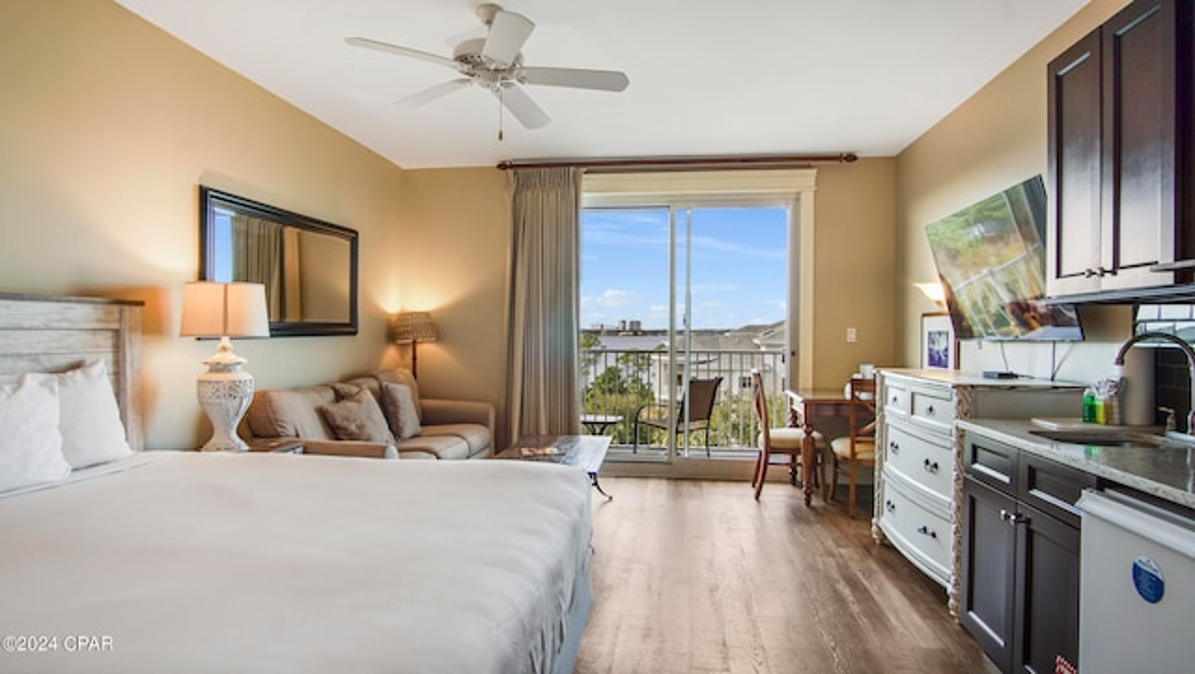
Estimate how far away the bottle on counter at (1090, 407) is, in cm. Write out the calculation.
Edge pixels: (1089, 387), (1088, 423)
Real span ≈ 13.0 cm
Span in pixels = √((1089 - 1088)² + (423 - 387)²) = 36 px
Focal length ≈ 570 px
Depth = focal length · real span / span in pixels = 570 · 13.0 / 36 = 205.8 cm
